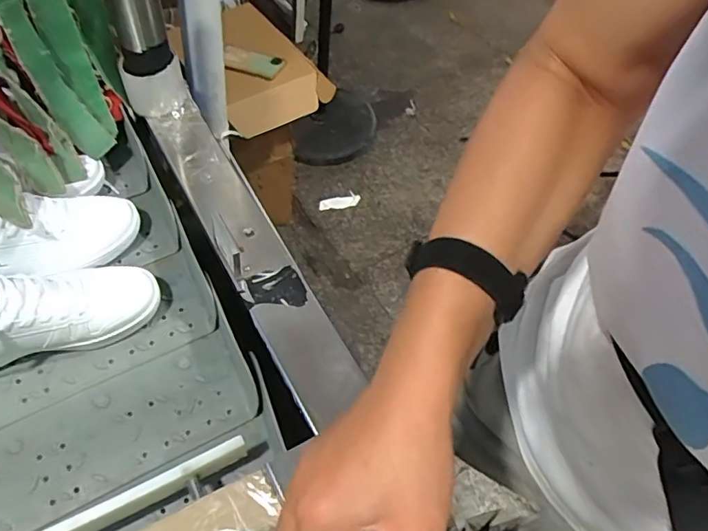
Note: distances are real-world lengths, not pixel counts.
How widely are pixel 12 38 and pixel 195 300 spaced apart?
373 millimetres

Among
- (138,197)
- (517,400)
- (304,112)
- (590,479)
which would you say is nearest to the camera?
(590,479)

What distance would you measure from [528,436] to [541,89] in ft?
1.051

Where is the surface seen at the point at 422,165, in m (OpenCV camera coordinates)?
(0.225, -0.332, 1.827)

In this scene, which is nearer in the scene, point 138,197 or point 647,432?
point 647,432

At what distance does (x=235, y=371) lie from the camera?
0.639m

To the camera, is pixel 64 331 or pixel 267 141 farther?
pixel 267 141

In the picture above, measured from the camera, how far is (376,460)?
0.303 metres

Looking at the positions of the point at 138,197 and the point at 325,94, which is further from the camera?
the point at 325,94

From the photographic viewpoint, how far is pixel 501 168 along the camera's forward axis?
0.352m

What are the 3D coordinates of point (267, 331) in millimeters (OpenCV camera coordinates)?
(-97, 73, 603)

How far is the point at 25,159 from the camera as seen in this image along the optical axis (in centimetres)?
63.7

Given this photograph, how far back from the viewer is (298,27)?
2.222m

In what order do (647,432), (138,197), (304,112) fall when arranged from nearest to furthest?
1. (647,432)
2. (138,197)
3. (304,112)

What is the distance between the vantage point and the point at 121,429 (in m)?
0.587

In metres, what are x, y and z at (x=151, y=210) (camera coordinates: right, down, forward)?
(-0.285, -0.078, 0.745)

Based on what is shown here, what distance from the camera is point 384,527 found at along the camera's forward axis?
0.297 metres

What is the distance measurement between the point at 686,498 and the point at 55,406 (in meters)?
0.588

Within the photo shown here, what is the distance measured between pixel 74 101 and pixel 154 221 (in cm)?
19.0

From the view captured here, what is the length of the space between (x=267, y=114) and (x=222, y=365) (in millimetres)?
704

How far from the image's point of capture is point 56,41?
2.183ft

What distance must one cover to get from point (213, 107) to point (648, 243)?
93.4cm

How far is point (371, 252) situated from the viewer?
1.666 m
